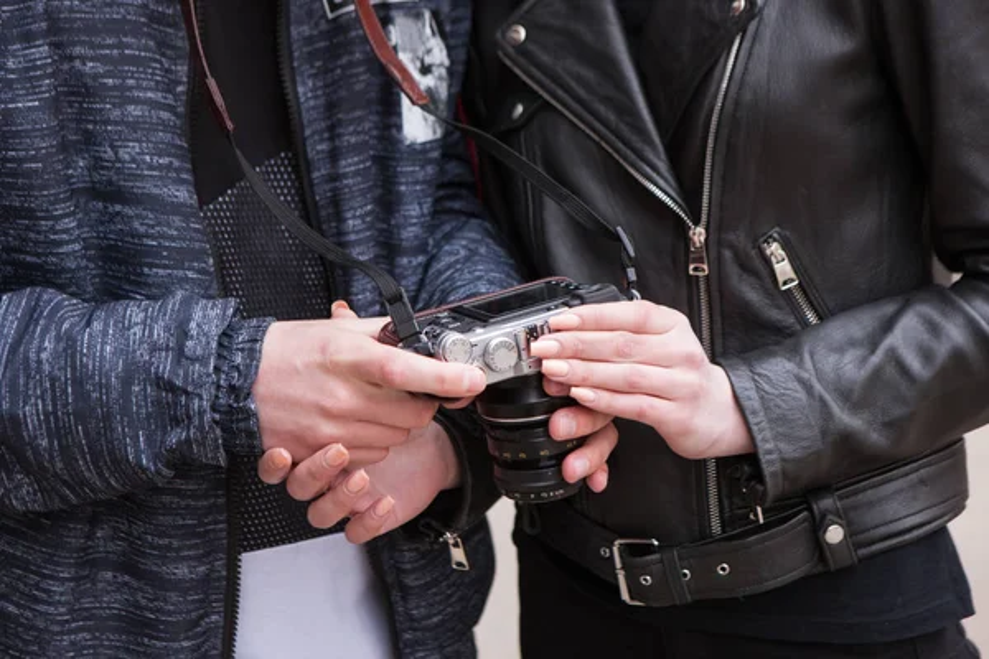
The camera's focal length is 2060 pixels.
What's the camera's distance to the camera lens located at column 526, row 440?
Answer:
1.49m
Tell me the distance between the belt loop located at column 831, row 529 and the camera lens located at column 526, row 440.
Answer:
0.25m
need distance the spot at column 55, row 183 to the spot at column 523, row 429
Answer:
0.38m
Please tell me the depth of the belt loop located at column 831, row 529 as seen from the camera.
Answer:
1.55m
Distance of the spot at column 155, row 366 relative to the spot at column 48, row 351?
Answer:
0.08m
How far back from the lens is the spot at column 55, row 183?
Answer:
1.50m
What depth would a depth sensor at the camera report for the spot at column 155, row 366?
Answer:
1.45m
